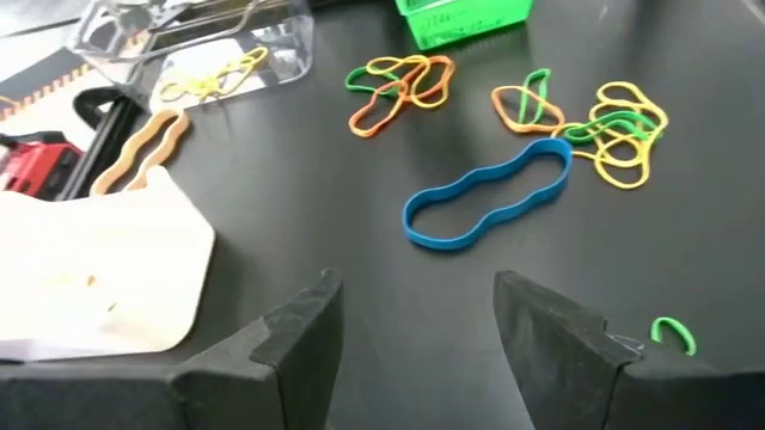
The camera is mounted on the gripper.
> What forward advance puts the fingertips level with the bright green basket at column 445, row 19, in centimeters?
About 36.6 cm along the axis.
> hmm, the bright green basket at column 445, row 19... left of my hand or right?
Right, I think.
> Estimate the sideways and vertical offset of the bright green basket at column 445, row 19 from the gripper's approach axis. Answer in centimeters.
Move the gripper 5.2 cm to the right and 11.5 cm up.
